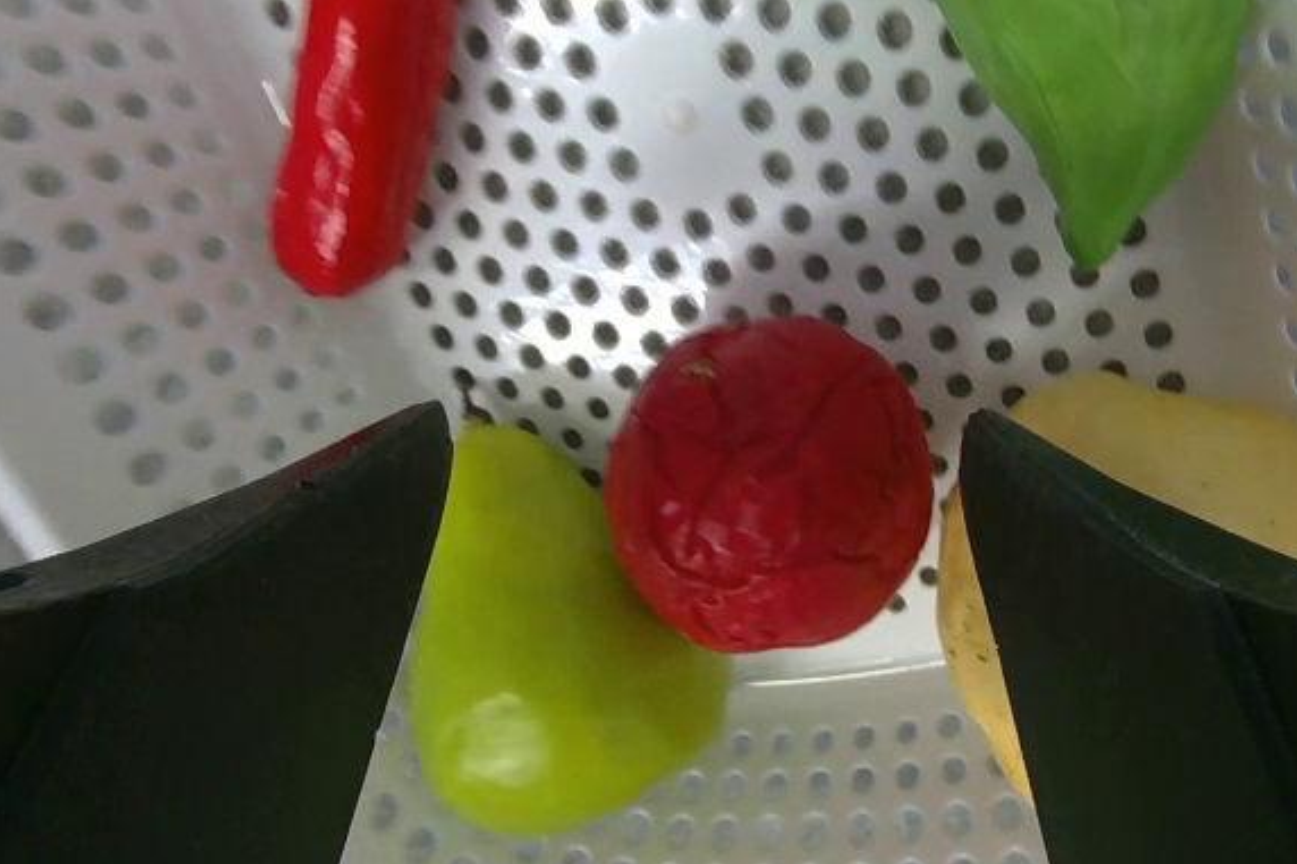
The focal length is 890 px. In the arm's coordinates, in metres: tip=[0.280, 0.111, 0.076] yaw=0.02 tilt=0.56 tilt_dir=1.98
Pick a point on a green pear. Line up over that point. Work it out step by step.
Green pear: pixel (543, 651)
Going straight down, the gripper lands at: (709, 411)
Error right in the picture ≈ -0.033 m
Error up in the picture ≈ -0.053 m
Picture right, in the arm's axes = (cos(yaw), sin(yaw)) = (cos(0.02), sin(0.02)) = (1.000, 0.020)
Picture up, in the arm's axes = (-sin(yaw), cos(yaw)) = (-0.020, 1.000)
Move = error right × picture right + error up × picture up = -0.033 × (1.000, 0.020) + (-0.053) × (-0.020, 1.000) = (-0.032, -0.054) m
Goal = tip + move = (0.280, 0.111) + (-0.032, -0.054) = (0.248, 0.057) m
Length of the move = √((-0.032)² + (-0.054)²) = 0.063 m
Lined up before the move (within 0.02 m)? 0.063 ≥ 0.02, so no
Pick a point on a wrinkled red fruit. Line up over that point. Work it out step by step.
Wrinkled red fruit: pixel (769, 484)
Going straight down, the gripper lands at: (709, 411)
Error right in the picture ≈ 0.012 m
Error up in the picture ≈ -0.009 m
Picture right, in the arm's axes = (cos(yaw), sin(yaw)) = (cos(0.02), sin(0.02)) = (1.000, 0.020)
Picture up, in the arm's axes = (-sin(yaw), cos(yaw)) = (-0.020, 1.000)
Move = error right × picture right + error up × picture up = 0.012 × (1.000, 0.020) + (-0.009) × (-0.020, 1.000) = (0.012, -0.009) m
Goal = tip + move = (0.280, 0.111) + (0.012, -0.009) = (0.292, 0.102) m
Length of the move = √(0.012² + (-0.009)²) = 0.015 m
Lined up before the move (within 0.02 m)? 0.015 < 0.02, so yes
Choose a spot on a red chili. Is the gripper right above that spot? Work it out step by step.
Red chili: pixel (361, 32)
Going straight down, the gripper lands at: (709, 411)
Error right in the picture ≈ -0.075 m
Error up in the picture ≈ 0.062 m
Picture right, in the arm's axes = (cos(yaw), sin(yaw)) = (cos(0.02), sin(0.02)) = (1.000, 0.020)
Picture up, in the arm's axes = (-sin(yaw), cos(yaw)) = (-0.020, 1.000)
Move = error right × picture right + error up × picture up = -0.075 × (1.000, 0.020) + 0.062 × (-0.020, 1.000) = (-0.076, 0.060) m
Goal = tip + move = (0.280, 0.111) + (-0.076, 0.060) = (0.204, 0.171) m
Length of the move = √((-0.076)² + 0.060²) = 0.097 m
Lined up (within 0.02 m)? 0.097 ≥ 0.02, so no
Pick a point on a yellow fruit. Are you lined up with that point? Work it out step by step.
Yellow fruit: pixel (1223, 461)
Going straight down, the gripper lands at: (709, 411)
Error right in the picture ≈ 0.085 m
Error up in the picture ≈ -0.004 m
Picture right, in the arm's axes = (cos(yaw), sin(yaw)) = (cos(0.02), sin(0.02)) = (1.000, 0.020)
Picture up, in the arm's axes = (-sin(yaw), cos(yaw)) = (-0.020, 1.000)
Move = error right × picture right + error up × picture up = 0.085 × (1.000, 0.020) + (-0.004) × (-0.020, 1.000) = (0.085, -0.002) m
Goal = tip + move = (0.280, 0.111) + (0.085, -0.002) = (0.365, 0.109) m
Length of the move = √(0.085² + (-0.002)²) = 0.085 m
Lined up (within 0.02 m)? 0.085 ≥ 0.02, so no
